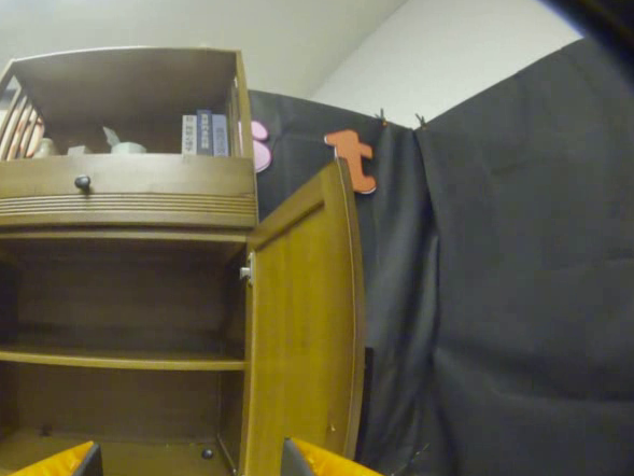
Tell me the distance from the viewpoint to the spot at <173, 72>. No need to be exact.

0.73 m.

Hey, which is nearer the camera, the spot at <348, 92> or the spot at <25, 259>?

The spot at <25, 259>.

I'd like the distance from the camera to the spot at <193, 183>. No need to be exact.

0.53 m.

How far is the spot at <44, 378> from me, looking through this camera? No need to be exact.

0.56 m.

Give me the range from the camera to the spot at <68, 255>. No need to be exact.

0.54 m.

